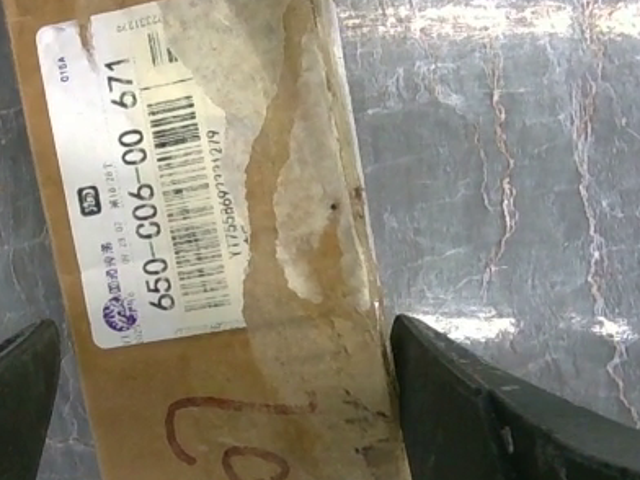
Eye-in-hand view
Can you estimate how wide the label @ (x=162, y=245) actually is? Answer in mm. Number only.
36

